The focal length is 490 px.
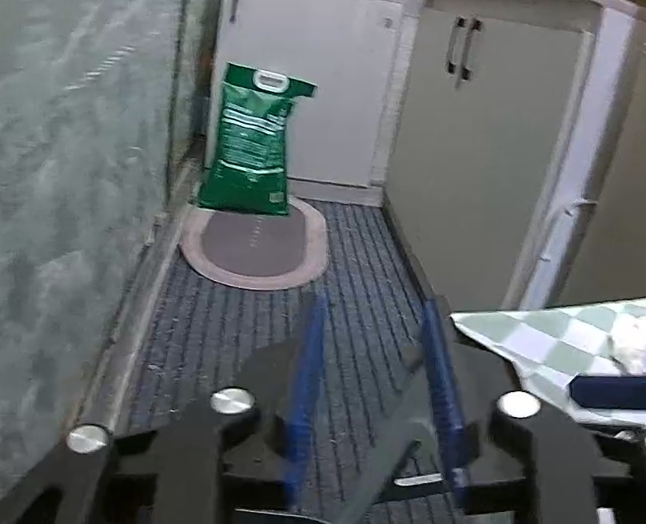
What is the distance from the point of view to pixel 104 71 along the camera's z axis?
0.518 meters

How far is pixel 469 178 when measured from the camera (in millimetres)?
921

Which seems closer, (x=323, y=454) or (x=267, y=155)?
(x=323, y=454)

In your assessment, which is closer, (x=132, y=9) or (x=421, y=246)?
(x=132, y=9)

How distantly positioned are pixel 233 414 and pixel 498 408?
0.045 m

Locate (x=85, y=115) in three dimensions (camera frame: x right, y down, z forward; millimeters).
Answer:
(-274, -155, 495)

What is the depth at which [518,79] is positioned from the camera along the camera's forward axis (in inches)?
28.85

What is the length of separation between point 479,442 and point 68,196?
51.7 centimetres

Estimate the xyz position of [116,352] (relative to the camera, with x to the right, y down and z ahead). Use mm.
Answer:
(-323, 150, 715)

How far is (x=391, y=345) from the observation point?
100.6 centimetres

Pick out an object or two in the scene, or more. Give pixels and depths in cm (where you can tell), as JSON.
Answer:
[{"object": "worktop", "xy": [543, 335], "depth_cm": 31.0}, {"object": "dark floor mat", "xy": [247, 351]}]

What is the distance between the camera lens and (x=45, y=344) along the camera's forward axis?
0.457 metres

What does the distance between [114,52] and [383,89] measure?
101.6cm

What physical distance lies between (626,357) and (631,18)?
1.686 feet

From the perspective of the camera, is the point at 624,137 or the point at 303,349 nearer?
the point at 303,349

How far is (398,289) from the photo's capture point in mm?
1198

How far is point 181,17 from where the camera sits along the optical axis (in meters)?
0.859

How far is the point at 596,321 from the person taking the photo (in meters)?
0.327
